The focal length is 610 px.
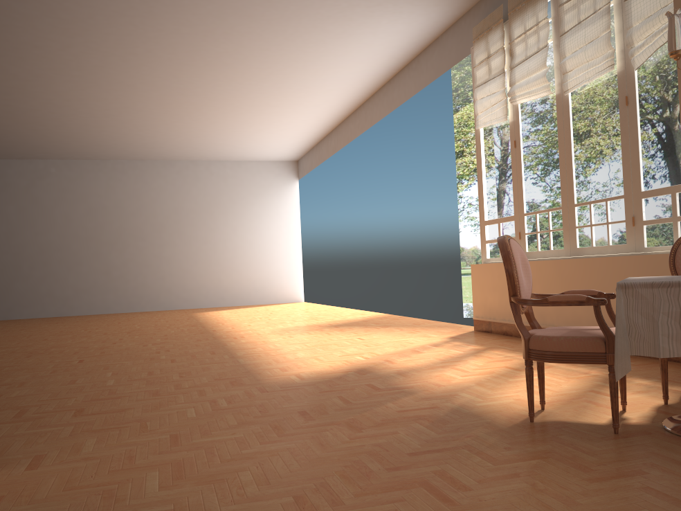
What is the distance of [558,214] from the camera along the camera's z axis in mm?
6033

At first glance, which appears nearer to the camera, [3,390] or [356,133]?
[3,390]

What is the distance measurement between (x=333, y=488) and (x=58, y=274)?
49.7ft

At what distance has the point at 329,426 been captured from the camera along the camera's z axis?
309 cm

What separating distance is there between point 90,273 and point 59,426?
1333cm

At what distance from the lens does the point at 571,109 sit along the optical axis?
580cm

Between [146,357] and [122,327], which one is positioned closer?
[146,357]

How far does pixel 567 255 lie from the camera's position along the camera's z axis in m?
5.92

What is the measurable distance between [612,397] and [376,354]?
3093 mm

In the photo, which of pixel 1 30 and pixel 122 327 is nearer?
pixel 1 30

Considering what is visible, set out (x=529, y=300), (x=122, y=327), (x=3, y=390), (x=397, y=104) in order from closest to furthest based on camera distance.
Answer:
1. (x=529, y=300)
2. (x=3, y=390)
3. (x=397, y=104)
4. (x=122, y=327)

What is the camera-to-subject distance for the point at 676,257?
3.58 meters

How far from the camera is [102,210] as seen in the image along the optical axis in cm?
1591

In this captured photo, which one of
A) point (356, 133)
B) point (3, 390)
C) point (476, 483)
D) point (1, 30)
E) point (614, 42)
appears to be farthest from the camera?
point (356, 133)

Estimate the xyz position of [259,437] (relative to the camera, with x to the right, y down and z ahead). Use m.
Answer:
(-0.39, 0.88, 2.95)

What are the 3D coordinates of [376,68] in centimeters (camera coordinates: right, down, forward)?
(58, -298, 981)

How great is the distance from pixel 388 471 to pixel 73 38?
7693mm

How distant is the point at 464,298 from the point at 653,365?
9.19 m

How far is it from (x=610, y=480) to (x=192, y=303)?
15124 mm

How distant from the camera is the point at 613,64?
5169 mm

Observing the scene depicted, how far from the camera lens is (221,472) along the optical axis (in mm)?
2439

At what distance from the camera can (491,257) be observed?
23.9 feet

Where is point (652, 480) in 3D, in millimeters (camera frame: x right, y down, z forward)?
(1084, 784, 2131)
